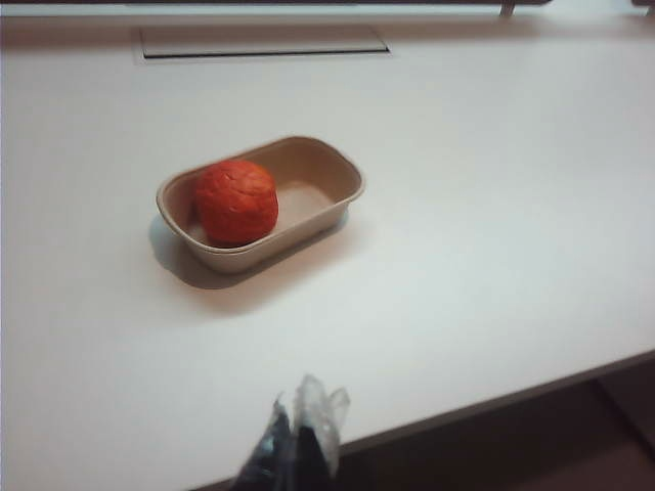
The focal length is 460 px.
depth of the paper lunchbox at (343, 169)
Report lengths in metres.
0.470 metres
Please identify which of the table at (491, 205) and the point at (161, 392) is nearest the camera.
the point at (161, 392)
Where along the depth axis is the orange at (236, 201), counting from the camera, in metres?
0.383 metres
I want to know how far the point at (492, 103) is from the camera. Report lengths in metres.
0.685 metres
